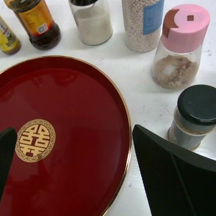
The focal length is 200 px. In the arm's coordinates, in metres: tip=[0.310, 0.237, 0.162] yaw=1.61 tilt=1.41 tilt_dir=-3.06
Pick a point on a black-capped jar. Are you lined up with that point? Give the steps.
Black-capped jar: at (198, 115)
Going straight down, the gripper lands at: (105, 170)
Offset right in the image ≈ 0.099 m
Offset up in the image ≈ 0.018 m
Image right, in the arm's axes = (cos(yaw), sin(yaw)) = (cos(1.61), sin(1.61)) = (-0.039, 0.999)
Image up, in the arm's axes = (-sin(yaw), cos(yaw)) = (-0.999, -0.039)
Move = offset right * image right + offset up * image up = 0.099 * (-0.039, 0.999) + 0.018 * (-0.999, -0.039) = (-0.022, 0.098) m
Target = tip + move = (0.310, 0.237) + (-0.022, 0.098) = (0.288, 0.335) m
Length of the move = sqrt((-0.022)^2 + 0.098^2) = 0.100 m
Lined up (within 0.02 m)? 0.100 >= 0.02, so no
